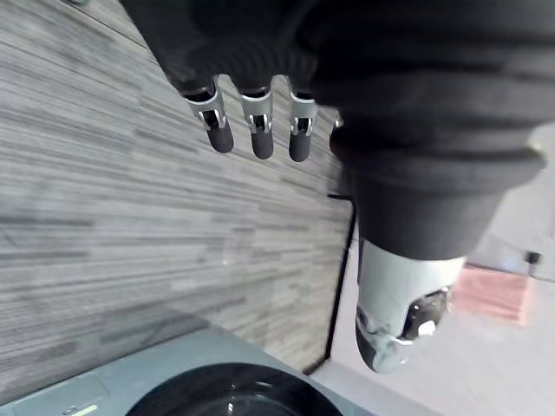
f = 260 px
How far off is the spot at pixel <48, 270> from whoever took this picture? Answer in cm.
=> 51.8
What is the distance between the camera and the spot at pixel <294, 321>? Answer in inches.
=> 52.8
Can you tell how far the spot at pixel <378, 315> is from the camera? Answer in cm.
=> 7.8
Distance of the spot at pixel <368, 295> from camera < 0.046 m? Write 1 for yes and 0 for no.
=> 0
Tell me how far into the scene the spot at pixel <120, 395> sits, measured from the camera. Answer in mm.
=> 536
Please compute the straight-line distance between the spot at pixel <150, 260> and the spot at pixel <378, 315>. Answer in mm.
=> 718
